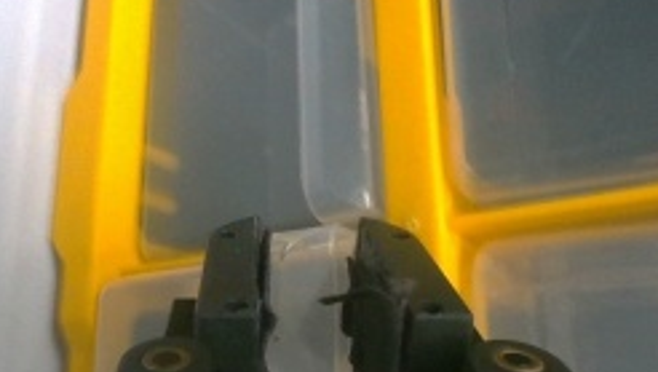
**How far is point (x=386, y=108) from where the picture was taken? Use centimeters.**
12.9

**Is point (x=311, y=298) further back in the scene than point (x=530, y=111)? Write 1 for yes and 0 for no.**
0

**Taking 7cm as the threshold, is the drawer located at (x=314, y=279) beyond it from the camera? Write 1 for yes and 0 for no.**
1

**Distance of point (x=653, y=325) from the lens? Use centimeters.**
10.0

**What's the additional depth of point (x=464, y=12) compared with point (x=573, y=271)? Use centimeters.**
2.5

**Has point (x=611, y=22) got more than 6cm of space between it and the camera? Write 1 for yes and 0 for no.**
1

**distance from the drawer located at (x=314, y=279) to point (x=311, y=298)? Use centimeters.**
0.4

